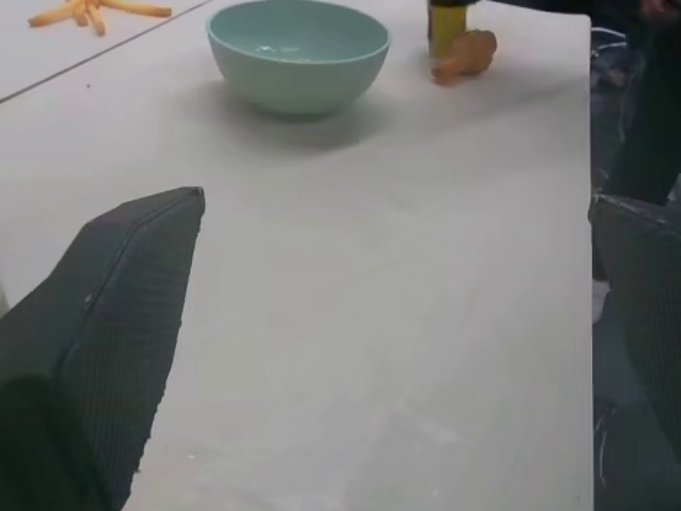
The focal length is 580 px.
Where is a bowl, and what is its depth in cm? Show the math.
Pixel: (280, 69)
Opposite edges: (213, 48), (380, 67)
Size in pixels = √((380 - 213)² + (67 - 48)²) = 168 px
True size ≈ 10.8 cm
Distance from the camera = focal length · true size / size in pixels = 580 · 10.8 / 168 = 37.3 cm
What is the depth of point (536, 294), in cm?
29.3
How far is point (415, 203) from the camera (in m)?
0.343
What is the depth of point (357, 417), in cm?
22.5
